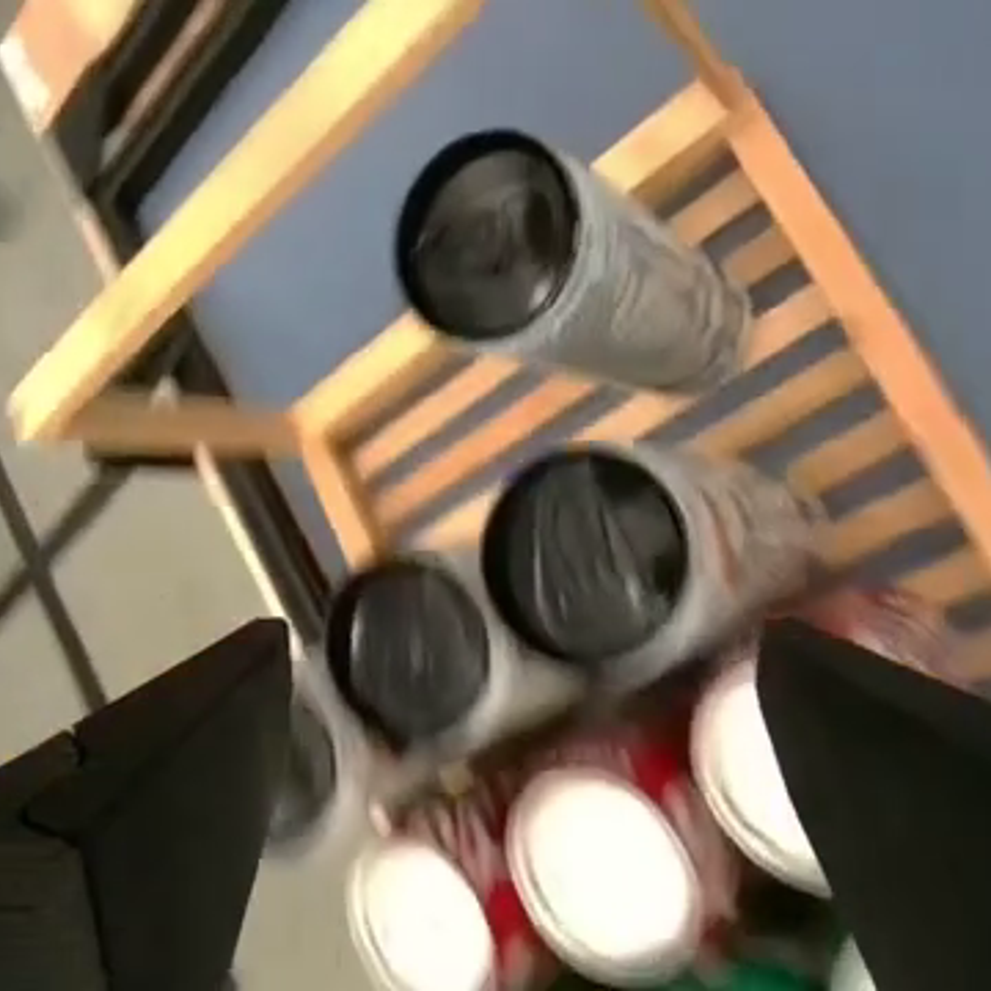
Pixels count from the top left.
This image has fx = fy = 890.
Depth-wise, along the approach, the grouped cans seen at (587,551) lies in front of the fingers by 9.8 cm.
The lateral move that lines the hand up with the grouped cans seen at (587,551) is 2.4 cm right.
